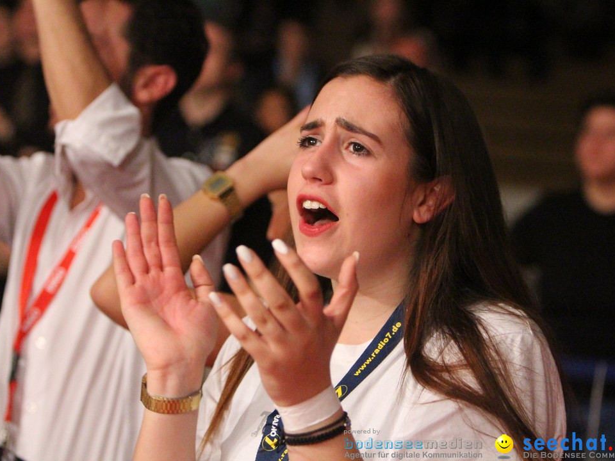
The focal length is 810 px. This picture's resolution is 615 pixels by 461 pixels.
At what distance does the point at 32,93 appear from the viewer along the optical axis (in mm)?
3163

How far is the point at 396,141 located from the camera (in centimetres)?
171

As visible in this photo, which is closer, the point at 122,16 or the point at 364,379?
the point at 364,379

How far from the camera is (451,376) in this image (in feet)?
5.01

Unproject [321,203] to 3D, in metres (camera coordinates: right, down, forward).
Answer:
(0.03, -0.05, 1.66)

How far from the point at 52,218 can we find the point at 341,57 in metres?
6.35

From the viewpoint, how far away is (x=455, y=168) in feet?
5.77

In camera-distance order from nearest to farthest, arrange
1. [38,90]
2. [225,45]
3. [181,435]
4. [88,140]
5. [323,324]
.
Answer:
[323,324], [181,435], [88,140], [38,90], [225,45]

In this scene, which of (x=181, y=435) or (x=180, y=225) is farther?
(x=180, y=225)

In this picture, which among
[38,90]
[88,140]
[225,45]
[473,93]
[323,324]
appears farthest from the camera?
[473,93]

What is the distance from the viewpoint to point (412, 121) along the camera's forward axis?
1.73m

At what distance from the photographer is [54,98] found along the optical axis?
6.79 ft

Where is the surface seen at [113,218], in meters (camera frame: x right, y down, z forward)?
(-0.54, -0.03, 2.27)

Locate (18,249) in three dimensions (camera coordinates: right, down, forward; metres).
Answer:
(-0.82, 0.05, 2.30)

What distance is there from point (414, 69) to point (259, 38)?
5.27 meters

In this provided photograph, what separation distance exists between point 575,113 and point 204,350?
712 centimetres

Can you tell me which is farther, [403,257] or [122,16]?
[122,16]

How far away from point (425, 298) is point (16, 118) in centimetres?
254

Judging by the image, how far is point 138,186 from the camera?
216 cm

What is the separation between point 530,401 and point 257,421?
557mm

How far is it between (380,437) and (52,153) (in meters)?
1.61

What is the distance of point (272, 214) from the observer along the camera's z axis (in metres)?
2.35

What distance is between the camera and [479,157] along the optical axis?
5.93 ft
